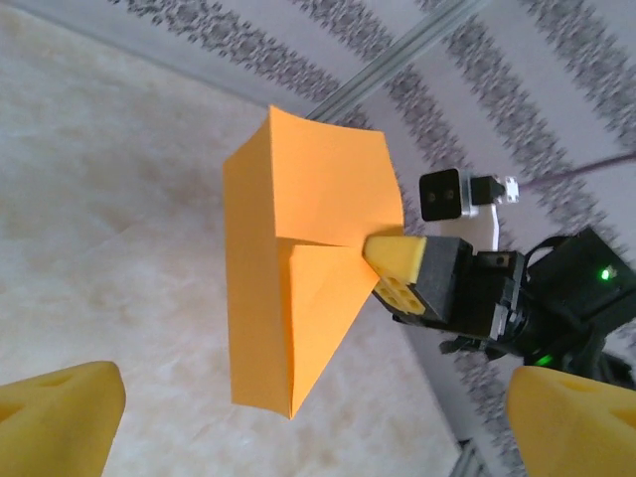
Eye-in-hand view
(1) Kindly provide the distance between point x=596, y=451 and point x=580, y=247. Answer in centimetres. Format: JSON
Solution: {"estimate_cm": 27.7}
(2) Distance of point x=323, y=231 from the lens in centimetres? Format: JSON
Solution: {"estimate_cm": 24.6}
(3) Distance from camera to point x=596, y=451: does it exceed 10 cm? Format: JSON
Solution: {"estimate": false}
(4) what's the real distance point x=323, y=231 to point x=230, y=173
Answer in centimetres. Format: JSON
Solution: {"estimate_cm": 8.6}
